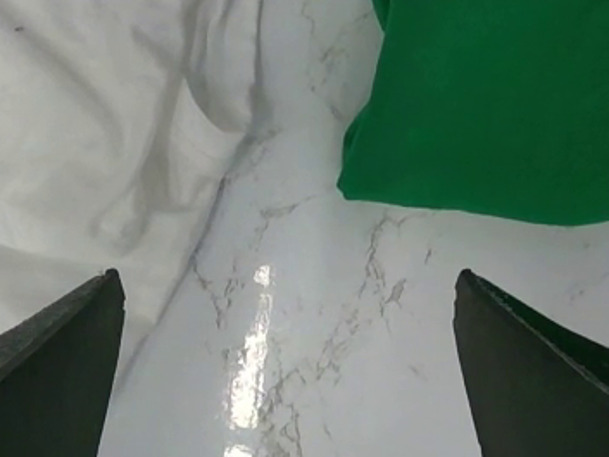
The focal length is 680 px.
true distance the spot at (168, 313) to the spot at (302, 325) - 6.1 centimetres.
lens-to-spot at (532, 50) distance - 25.3 centimetres.
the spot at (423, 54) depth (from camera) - 24.8 centimetres.
